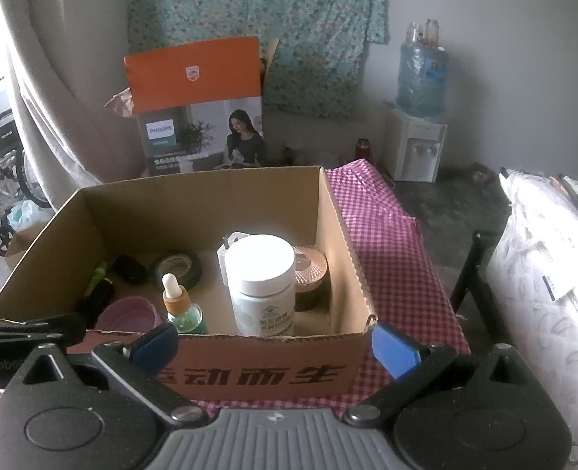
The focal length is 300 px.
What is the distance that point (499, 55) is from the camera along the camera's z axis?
1168mm

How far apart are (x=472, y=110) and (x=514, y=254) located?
1356 millimetres

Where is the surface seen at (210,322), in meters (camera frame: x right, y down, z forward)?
(-0.076, 0.084, 0.280)

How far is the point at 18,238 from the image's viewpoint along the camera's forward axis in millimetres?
977

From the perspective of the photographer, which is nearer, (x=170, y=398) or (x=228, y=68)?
(x=170, y=398)

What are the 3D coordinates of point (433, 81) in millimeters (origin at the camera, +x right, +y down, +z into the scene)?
(669, -714, 1161)

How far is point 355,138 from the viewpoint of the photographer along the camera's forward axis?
1543 millimetres

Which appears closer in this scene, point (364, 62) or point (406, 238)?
point (406, 238)

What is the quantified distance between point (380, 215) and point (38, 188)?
148.8 centimetres

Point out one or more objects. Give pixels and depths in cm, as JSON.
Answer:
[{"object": "copper-lidded jar", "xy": [309, 264], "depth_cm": 28.4}, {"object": "white-lidded jar", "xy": [261, 286], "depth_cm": 18.9}, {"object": "pink checked tablecloth", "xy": [384, 236], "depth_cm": 37.8}]

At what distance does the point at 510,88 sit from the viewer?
1269 mm

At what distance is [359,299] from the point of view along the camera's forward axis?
180mm

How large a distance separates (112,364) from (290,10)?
1.56 m

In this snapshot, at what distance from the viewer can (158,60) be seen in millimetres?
731

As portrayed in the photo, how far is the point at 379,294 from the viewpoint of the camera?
306 mm

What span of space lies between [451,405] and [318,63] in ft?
5.10

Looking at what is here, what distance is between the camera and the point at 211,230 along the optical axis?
0.35 m

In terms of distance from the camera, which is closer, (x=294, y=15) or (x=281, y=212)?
(x=281, y=212)
